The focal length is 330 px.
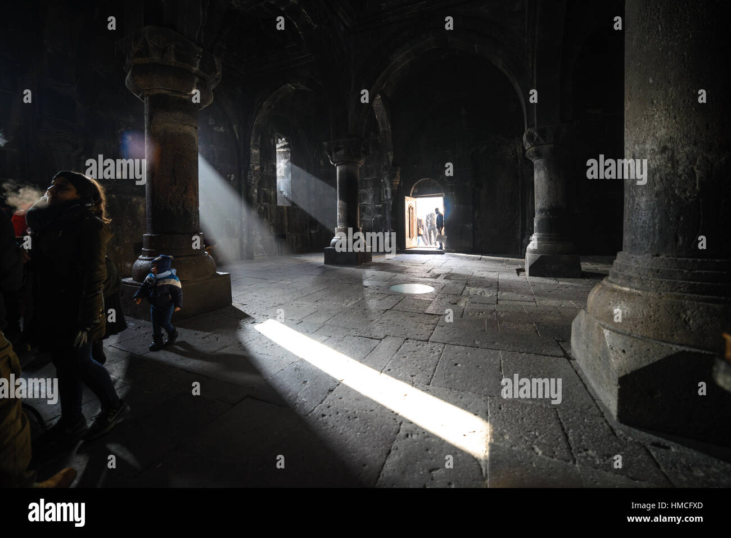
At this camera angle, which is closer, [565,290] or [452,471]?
[452,471]

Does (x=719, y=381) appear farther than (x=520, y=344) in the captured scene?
No

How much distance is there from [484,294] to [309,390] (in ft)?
11.5

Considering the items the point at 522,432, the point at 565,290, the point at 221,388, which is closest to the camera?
the point at 522,432

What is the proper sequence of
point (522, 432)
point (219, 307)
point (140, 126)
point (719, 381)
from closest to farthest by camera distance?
point (719, 381) < point (522, 432) < point (219, 307) < point (140, 126)

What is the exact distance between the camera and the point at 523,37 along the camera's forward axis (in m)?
6.80

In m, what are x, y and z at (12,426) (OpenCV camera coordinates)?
(-1.27, 0.57, 1.18)

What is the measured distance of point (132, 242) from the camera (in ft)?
24.4

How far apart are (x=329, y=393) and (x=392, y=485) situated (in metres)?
0.85

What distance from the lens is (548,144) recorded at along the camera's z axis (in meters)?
6.57

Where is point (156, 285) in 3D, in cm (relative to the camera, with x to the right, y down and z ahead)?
(-185, 14, 289)

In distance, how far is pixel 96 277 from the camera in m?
1.74

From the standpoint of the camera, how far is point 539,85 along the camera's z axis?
653 centimetres

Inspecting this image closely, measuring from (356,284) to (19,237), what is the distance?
4166 mm

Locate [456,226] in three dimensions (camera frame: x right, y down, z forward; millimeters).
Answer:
(3376, -1579, 12070)

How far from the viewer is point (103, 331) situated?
1.92 m

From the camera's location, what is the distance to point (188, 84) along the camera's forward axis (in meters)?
3.98

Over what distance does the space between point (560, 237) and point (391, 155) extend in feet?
24.9

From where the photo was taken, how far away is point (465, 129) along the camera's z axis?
11742mm

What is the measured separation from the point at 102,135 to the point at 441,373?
8611mm

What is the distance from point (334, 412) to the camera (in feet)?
6.16

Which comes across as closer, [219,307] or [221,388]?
[221,388]

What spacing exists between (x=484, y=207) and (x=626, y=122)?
32.6 ft
